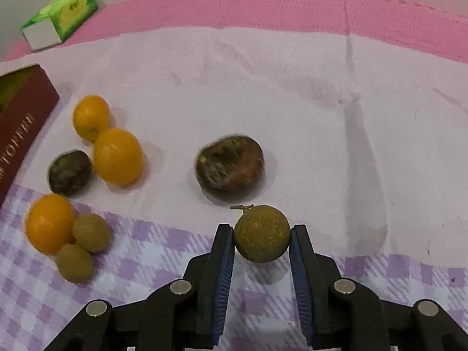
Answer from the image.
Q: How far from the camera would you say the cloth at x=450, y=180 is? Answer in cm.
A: Approximately 16.6 cm.
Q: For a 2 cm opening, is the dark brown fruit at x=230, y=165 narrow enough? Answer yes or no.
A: No
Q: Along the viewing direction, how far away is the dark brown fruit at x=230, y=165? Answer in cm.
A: Somewhere near 15.9 cm.
